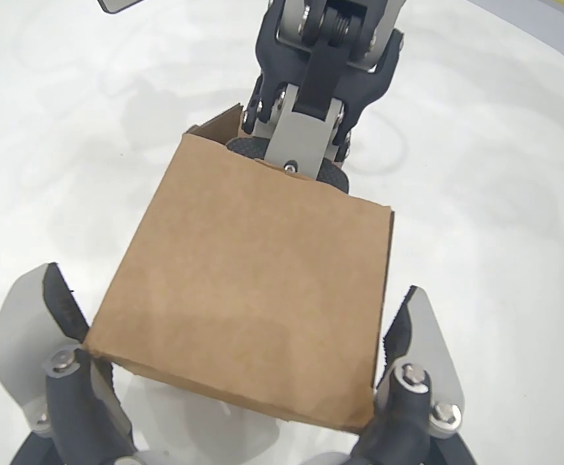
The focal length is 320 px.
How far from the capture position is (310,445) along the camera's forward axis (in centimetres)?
14.4

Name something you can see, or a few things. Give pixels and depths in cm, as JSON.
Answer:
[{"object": "carton", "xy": [251, 289], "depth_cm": 9.2}]

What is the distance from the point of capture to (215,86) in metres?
0.246

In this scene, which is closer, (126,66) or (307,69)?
(307,69)

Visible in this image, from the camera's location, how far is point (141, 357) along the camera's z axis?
74 mm

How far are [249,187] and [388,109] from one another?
222 mm

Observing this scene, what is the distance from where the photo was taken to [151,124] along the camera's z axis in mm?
213

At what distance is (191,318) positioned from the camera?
0.082 m

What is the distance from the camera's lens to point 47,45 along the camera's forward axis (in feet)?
0.740

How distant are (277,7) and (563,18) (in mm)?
3003

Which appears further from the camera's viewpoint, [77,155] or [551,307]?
[551,307]

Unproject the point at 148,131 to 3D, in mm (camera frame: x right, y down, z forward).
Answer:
(-89, -68, 210)

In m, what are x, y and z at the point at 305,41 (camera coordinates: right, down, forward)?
(0.007, -0.056, 0.101)

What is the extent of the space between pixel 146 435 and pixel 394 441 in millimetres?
115

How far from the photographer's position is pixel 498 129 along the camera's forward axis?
32.1cm

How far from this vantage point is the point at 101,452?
0.056 metres

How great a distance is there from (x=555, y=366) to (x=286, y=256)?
0.226m

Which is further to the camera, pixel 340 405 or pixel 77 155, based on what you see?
pixel 77 155
